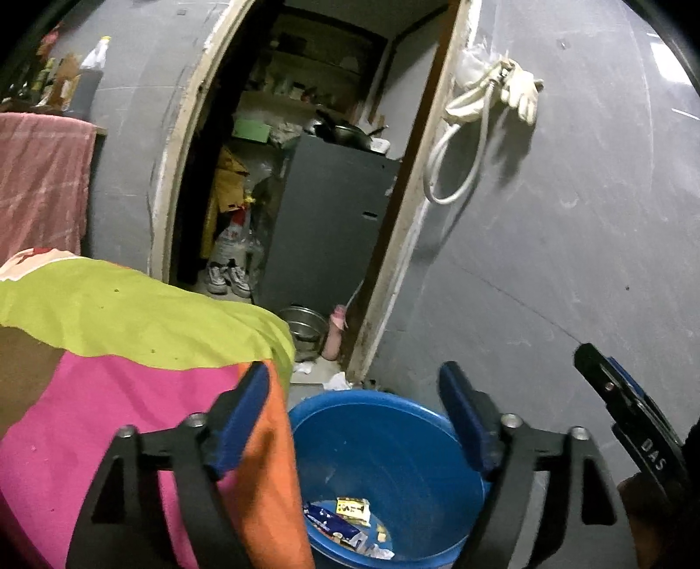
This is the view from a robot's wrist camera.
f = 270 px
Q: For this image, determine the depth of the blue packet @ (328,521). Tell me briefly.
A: Depth: 32.4 centimetres.
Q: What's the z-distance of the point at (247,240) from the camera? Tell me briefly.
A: Roughly 148.9 centimetres.
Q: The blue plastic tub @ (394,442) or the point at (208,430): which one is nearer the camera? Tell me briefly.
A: Closer: the point at (208,430)
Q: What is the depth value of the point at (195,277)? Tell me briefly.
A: Roughly 130.6 centimetres from the viewpoint.
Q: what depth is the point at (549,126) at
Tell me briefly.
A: I'd estimate 44.4 centimetres.
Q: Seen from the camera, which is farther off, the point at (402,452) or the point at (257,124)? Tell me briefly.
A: Probably the point at (257,124).
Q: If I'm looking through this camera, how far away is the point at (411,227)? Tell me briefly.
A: About 80.6 centimetres.
